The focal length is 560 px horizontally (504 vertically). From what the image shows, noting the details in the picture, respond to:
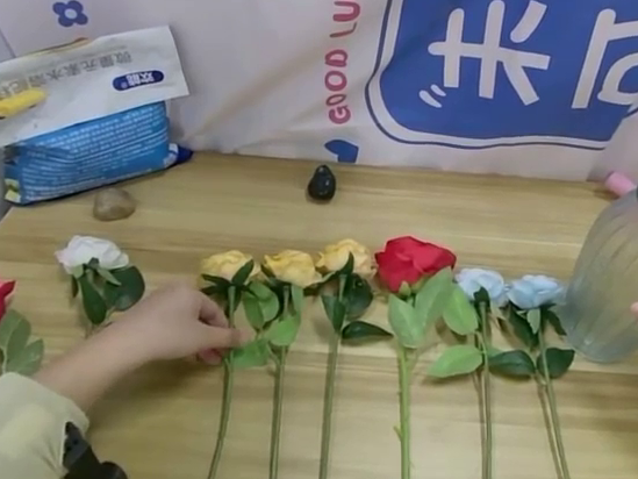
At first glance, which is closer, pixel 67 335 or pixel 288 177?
pixel 67 335

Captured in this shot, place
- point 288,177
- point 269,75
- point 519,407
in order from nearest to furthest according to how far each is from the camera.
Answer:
point 519,407, point 269,75, point 288,177

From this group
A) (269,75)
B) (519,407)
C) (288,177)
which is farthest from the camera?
(288,177)

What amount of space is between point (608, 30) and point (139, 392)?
0.562 meters

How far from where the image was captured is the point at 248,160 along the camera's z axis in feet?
2.325

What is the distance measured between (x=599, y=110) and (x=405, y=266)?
306mm

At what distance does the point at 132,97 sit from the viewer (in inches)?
23.48

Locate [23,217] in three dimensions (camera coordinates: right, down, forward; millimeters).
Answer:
(-311, -28, 624)

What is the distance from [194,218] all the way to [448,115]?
0.324m

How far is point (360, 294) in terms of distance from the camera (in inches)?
21.44

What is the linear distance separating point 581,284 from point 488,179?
10.79 inches

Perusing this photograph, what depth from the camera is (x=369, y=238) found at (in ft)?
1.969

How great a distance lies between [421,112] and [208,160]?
10.72 inches

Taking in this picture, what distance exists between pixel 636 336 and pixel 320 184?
362 mm

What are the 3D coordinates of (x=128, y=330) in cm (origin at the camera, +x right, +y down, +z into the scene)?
(-13.1, 6.9, 41.0)

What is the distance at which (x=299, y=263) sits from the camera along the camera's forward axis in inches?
20.95

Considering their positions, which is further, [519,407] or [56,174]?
[56,174]

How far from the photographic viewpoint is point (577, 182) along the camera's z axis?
0.698 m

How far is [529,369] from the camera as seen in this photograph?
49.5 centimetres

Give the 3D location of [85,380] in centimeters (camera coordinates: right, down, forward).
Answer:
(-14.7, 9.8, 38.0)

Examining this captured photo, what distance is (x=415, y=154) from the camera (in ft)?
2.294

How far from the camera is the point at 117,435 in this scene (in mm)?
463
